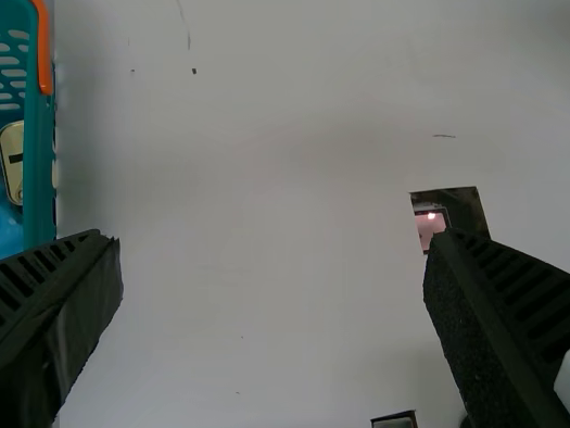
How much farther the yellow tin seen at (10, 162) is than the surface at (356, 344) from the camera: 10.8 centimeters.
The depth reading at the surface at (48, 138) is 34.9 centimeters.
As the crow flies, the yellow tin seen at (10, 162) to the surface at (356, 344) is 40.9 centimeters.
